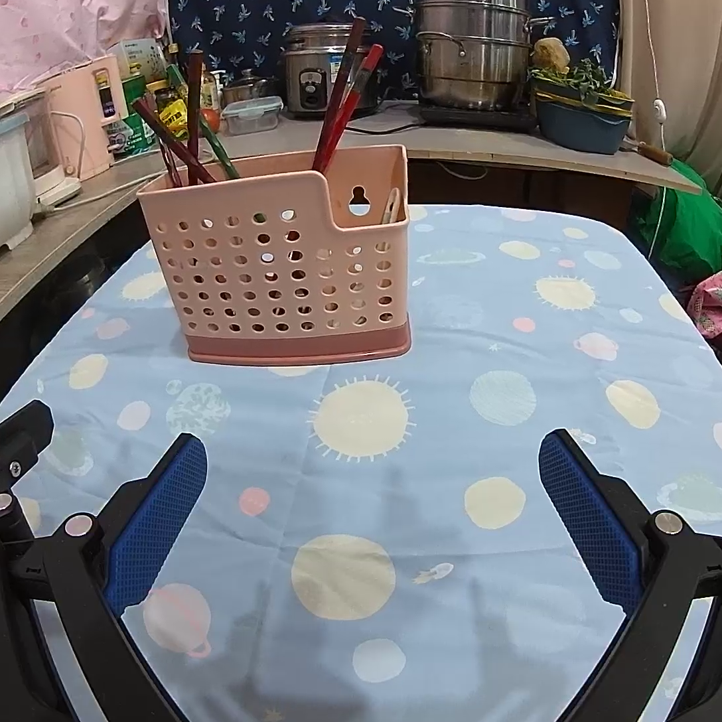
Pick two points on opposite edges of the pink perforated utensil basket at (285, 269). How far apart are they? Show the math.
Real span ≈ 15.9 cm
Edge pixels: (270, 155), (286, 365)
Span in the image = sqrt((286 - 270)^2 + (365 - 155)^2) = 211 px
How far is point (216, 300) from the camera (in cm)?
28.3
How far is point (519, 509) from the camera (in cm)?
20.4
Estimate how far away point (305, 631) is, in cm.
15.8
